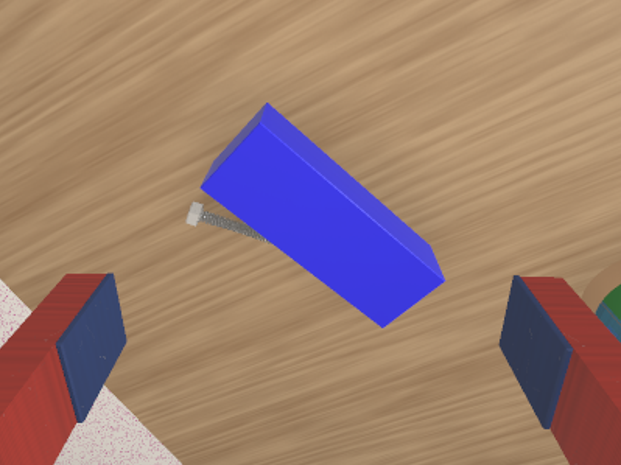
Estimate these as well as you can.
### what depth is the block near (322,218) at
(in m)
roughly 0.219 m

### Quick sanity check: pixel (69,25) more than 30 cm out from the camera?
no

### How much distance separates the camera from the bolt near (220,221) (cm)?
roughly 25.0 cm

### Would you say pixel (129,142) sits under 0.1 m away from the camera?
no

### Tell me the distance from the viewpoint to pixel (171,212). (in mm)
roughly 257 mm

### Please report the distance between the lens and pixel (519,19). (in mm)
roughly 202 mm

